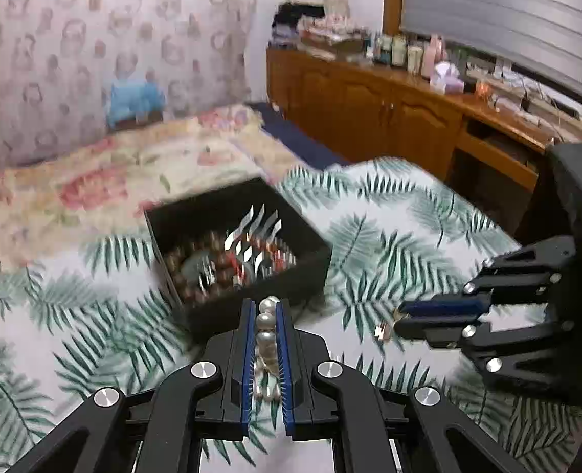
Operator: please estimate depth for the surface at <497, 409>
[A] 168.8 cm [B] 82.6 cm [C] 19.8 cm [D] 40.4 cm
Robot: [C]
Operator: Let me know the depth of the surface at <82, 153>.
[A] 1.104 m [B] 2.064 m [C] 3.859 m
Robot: [A]
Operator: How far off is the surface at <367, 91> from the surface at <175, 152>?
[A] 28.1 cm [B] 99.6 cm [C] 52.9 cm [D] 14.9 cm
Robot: [B]
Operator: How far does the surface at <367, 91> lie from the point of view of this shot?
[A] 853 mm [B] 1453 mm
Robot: [B]
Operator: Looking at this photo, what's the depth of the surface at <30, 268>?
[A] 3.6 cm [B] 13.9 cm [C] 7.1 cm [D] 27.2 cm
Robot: [D]
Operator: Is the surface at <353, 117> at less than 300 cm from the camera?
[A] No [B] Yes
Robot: [B]
